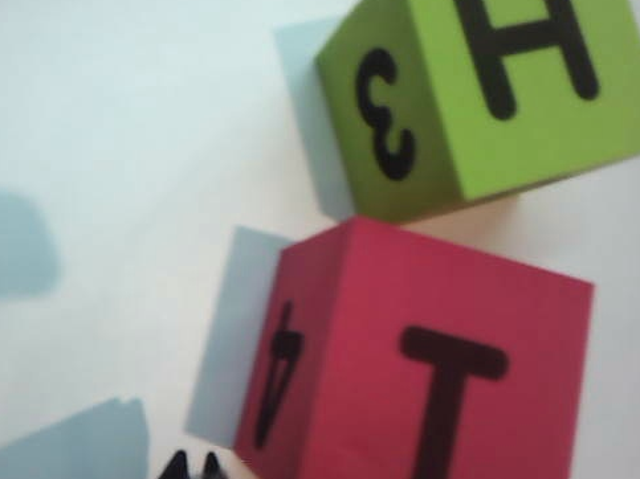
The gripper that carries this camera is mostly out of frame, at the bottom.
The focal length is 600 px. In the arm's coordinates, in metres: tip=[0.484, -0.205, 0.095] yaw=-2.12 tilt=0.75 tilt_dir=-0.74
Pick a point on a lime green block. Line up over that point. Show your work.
Lime green block: pixel (486, 74)
Going straight down, the gripper lands at: (175, 442)
Error right in the picture ≈ 0.053 m
Error up in the picture ≈ 0.074 m
Picture right, in the arm's axes = (cos(yaw), sin(yaw)) = (cos(-2.12), sin(-2.12)) = (-0.522, -0.853)
Picture up, in the arm's axes = (-sin(yaw), cos(yaw)) = (0.853, -0.522)
Move = error right × picture right + error up × picture up = 0.053 × (-0.522, -0.853) + 0.074 × (0.853, -0.522) = (0.035, -0.084) m
Goal = tip + move = (0.484, -0.205) + (0.035, -0.084) = (0.519, -0.289) m
Length of the move = √(0.035² + (-0.084)²) = 0.091 m
Lined up before the move (within 0.02 m)? 0.091 ≥ 0.02, so no
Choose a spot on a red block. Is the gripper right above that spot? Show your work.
Red block: pixel (410, 406)
Going straight down, the gripper lands at: (175, 442)
Error right in the picture ≈ 0.036 m
Error up in the picture ≈ 0.012 m
Picture right, in the arm's axes = (cos(yaw), sin(yaw)) = (cos(-2.12), sin(-2.12)) = (-0.522, -0.853)
Picture up, in the arm's axes = (-sin(yaw), cos(yaw)) = (0.853, -0.522)
Move = error right × picture right + error up × picture up = 0.036 × (-0.522, -0.853) + 0.012 × (0.853, -0.522) = (-0.009, -0.037) m
Goal = tip + move = (0.484, -0.205) + (-0.009, -0.037) = (0.475, -0.242) m
Length of the move = √((-0.009)² + (-0.037)²) = 0.038 m
Lined up (within 0.02 m)? 0.038 ≥ 0.02, so no
